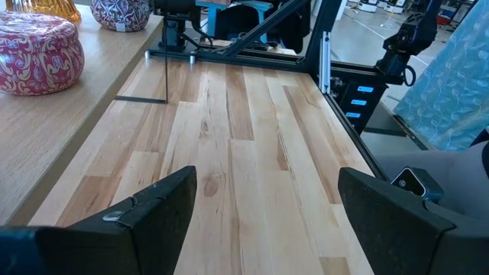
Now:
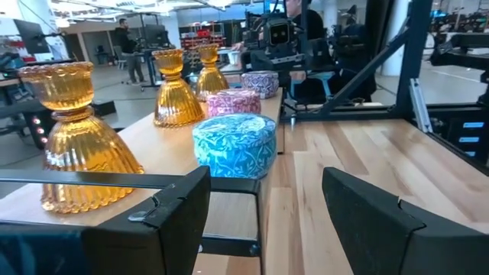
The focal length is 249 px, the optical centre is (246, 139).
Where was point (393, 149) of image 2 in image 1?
[288, 110]
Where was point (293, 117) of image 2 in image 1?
[192, 54]
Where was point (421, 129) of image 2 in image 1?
[320, 89]
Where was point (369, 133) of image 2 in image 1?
[270, 86]
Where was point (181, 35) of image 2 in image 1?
out of view
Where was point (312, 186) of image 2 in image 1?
[185, 153]
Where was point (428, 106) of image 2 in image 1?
[333, 64]
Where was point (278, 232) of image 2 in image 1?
hidden
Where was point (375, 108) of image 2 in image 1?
[285, 57]
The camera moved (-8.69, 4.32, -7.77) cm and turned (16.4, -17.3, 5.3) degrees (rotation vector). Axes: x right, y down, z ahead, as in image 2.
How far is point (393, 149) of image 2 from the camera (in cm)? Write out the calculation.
Same point in image 1: (288, 110)
Lens distortion: small
Without the rotation = (288, 110) rotated by (-16.4, 17.3, -5.3) degrees = (373, 175)
Disparity in y = 175 - 149 = 26 px
Pixels from centre = 175 - 139 = 36 px
Depth = (focal length * move down - pixels from centre * move ahead) / disparity = (249 * 4.32 - 36 * (-7.77)) / 26 = (1075.68 - (-279.72)) / 26 = 1355.4 / 26 = 52.1 cm
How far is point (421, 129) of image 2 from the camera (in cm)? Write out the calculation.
Same point in image 1: (320, 89)
Lens distortion: small
Without the rotation = (320, 89) rotated by (-16.4, 17.3, -5.3) degrees = (408, 148)
Disparity in y = 148 - 129 = 19 px
Pixels from centre = 148 - 139 = 9 px
Depth = (focal length * move down - pixels from centre * move ahead) / disparity = (249 * 4.32 - 9 * (-7.77)) / 19 = (1075.68 - (-69.93)) / 19 = 1145.61 / 19 = 60.3 cm
